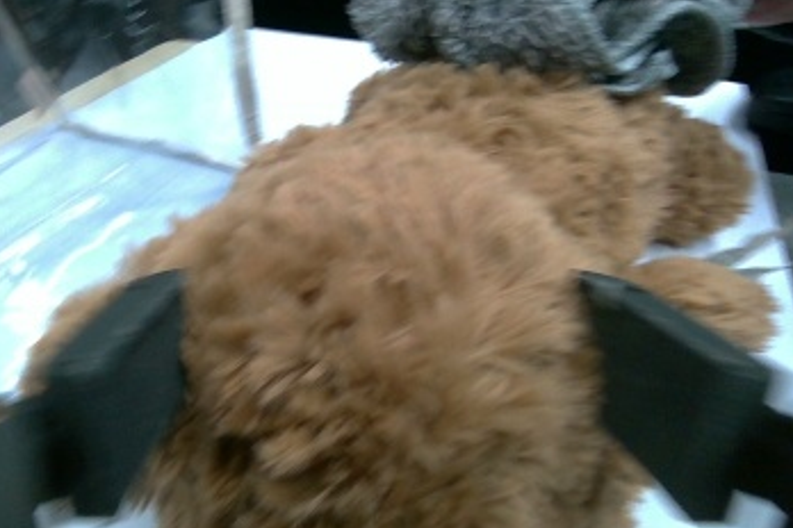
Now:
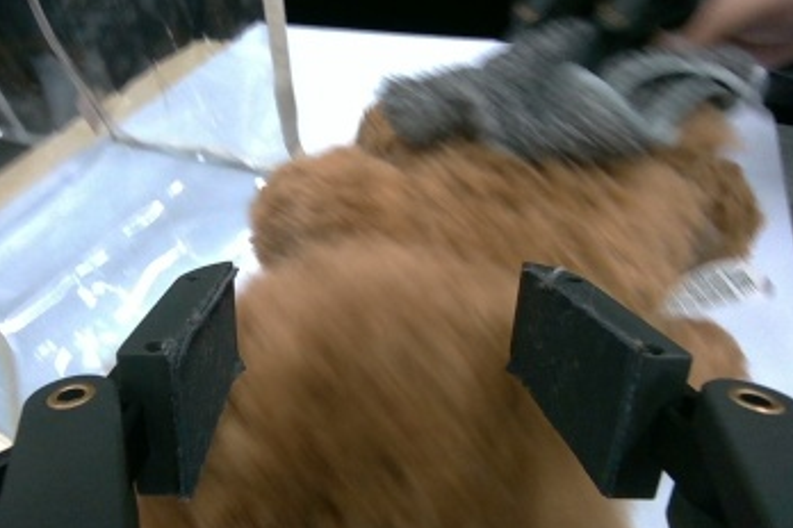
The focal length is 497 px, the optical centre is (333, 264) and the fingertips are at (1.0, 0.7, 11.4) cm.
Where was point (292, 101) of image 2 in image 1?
[249, 83]
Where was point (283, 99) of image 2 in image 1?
[239, 80]
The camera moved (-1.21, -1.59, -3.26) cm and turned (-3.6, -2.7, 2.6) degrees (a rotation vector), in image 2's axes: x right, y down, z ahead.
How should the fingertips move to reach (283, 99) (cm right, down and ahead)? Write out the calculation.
Match in image 1: (239, 80)
Lens distortion: small
With the camera's turn undone = (239, 80) rotated by (3.6, 2.7, -2.6) degrees = (252, 49)
Disparity in y = 49 - 99 = -50 px
Pixels from centre = 49 - 264 = -215 px
Depth = (focal length * move down - pixels from centre * move ahead) / disparity = (497 * (-1.59) - (-215) * (-3.26)) / (-50) = (-790.23 - 700.9) / (-50) = -1491.13 / (-50) = 29.8 cm
Right of the camera = (x - centre x) * depth / focal length = (283 - 333) * 29.8 / 497 = -3.0 cm
Down from the camera = (y - centre y) * depth / focal length = (99 - 264) * 29.8 / 497 = -9.9 cm
Offset = (right, down, depth) - fingertips = (-3.0, -9.9, 29.8) - (1.0, 0.7, 11.4) = (-4.0, -10.6, 18.4) cm
Is that point where the fingertips would close? no
